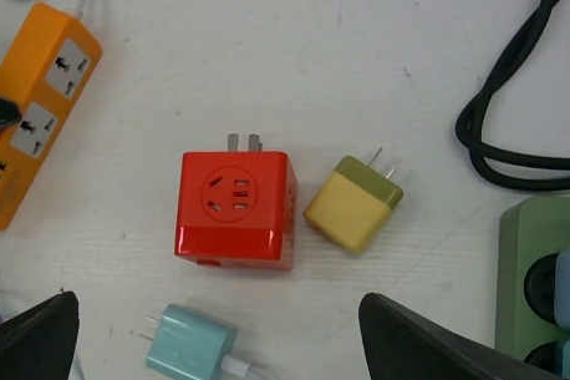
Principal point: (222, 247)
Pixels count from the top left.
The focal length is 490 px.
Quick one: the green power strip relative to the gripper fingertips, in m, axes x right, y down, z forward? (0.168, -0.029, 0.100)
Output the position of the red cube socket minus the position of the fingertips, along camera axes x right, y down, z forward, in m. (0.008, -0.038, 0.111)
